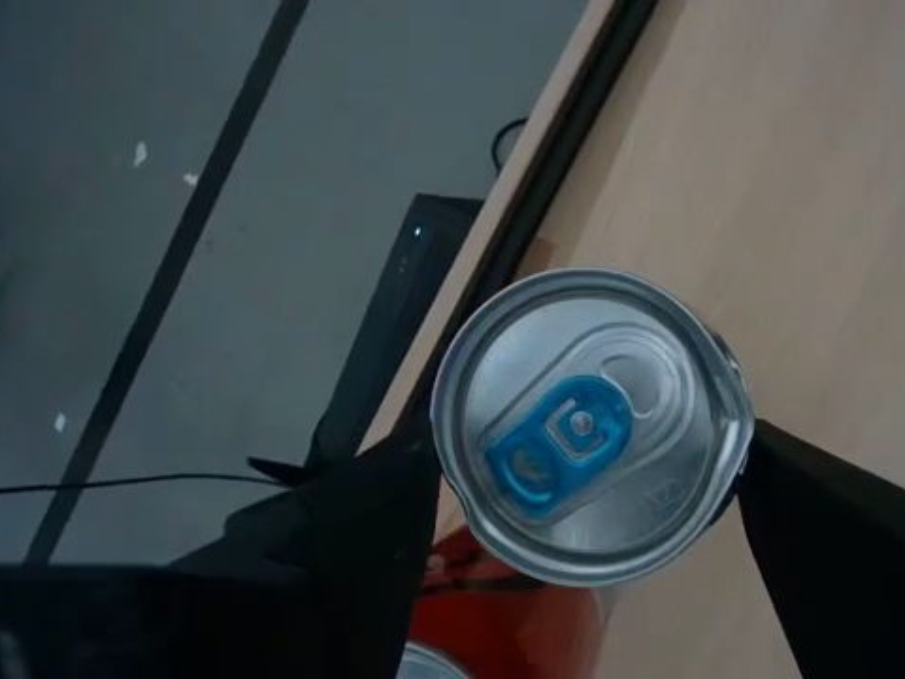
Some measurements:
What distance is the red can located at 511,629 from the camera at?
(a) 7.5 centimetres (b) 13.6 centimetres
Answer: b
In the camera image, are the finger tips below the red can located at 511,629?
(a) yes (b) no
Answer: b
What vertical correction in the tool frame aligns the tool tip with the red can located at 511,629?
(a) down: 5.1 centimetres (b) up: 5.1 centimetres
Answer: a
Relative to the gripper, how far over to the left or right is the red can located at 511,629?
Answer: left: 1.5 centimetres
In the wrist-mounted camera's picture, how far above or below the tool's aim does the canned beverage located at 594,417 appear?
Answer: up: 1.0 centimetres
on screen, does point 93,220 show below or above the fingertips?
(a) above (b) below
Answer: a
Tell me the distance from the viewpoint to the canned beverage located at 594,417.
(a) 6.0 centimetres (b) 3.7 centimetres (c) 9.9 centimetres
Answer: c
